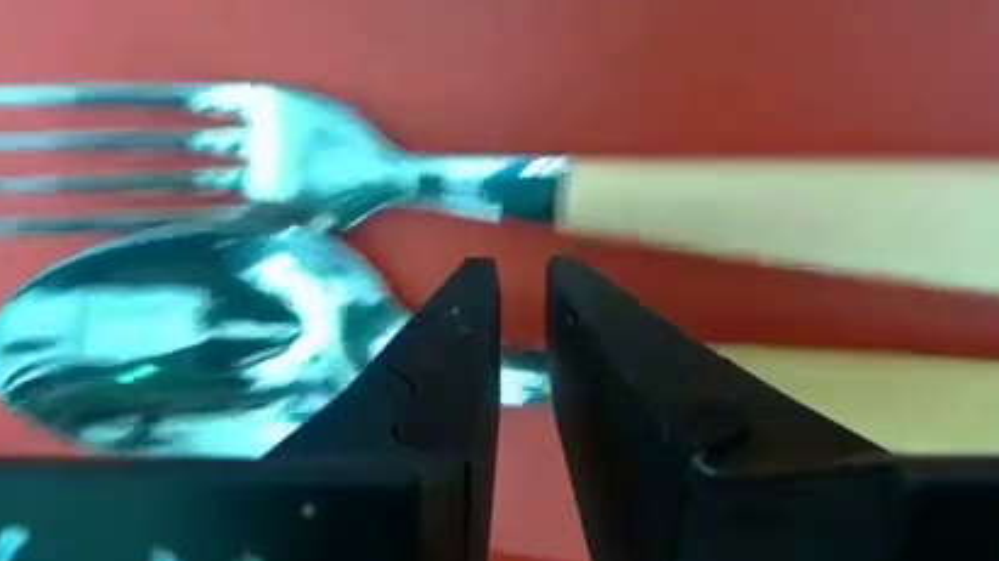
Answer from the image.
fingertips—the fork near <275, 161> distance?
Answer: 4.7 cm from the fingertips.
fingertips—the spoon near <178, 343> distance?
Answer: 5.7 cm from the fingertips.
